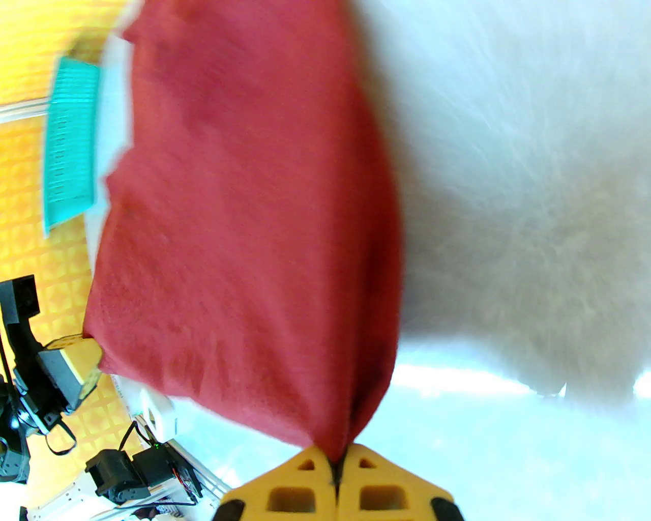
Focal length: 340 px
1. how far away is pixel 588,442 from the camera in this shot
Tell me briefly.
The distance between the lens and pixel 588,442 is 75 millimeters.
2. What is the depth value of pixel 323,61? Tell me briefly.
Pixel 323,61 is at a depth of 113 millimeters.
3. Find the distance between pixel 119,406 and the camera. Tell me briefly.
In this image, the depth of pixel 119,406 is roughly 639 millimeters.
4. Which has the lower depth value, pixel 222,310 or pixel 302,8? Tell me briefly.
Of pixel 222,310 and pixel 302,8, the camera is closer to pixel 302,8.
